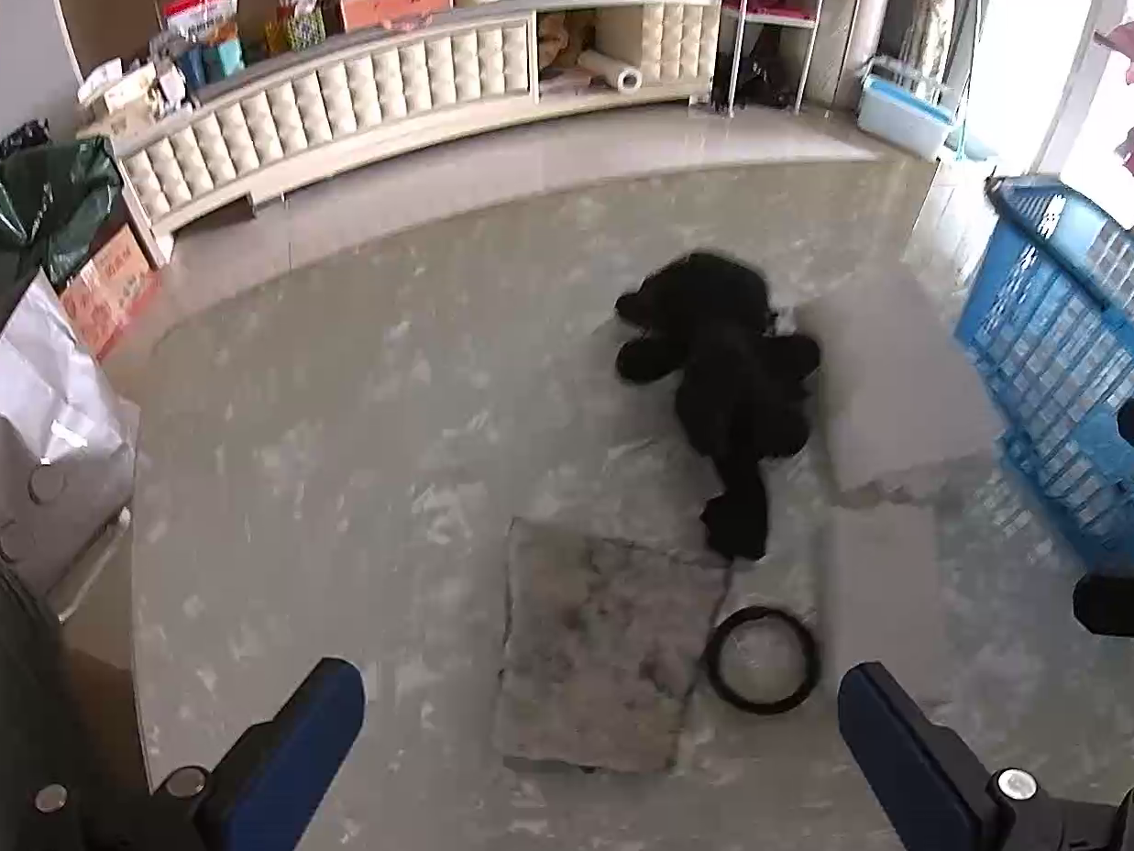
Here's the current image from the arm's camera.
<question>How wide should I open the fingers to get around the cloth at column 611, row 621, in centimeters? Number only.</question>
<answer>8</answer>
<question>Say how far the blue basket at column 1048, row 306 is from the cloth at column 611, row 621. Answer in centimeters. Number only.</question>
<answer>25</answer>
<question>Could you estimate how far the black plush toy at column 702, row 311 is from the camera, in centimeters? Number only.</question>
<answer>25</answer>
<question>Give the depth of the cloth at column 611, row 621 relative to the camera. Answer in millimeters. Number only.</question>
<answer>218</answer>
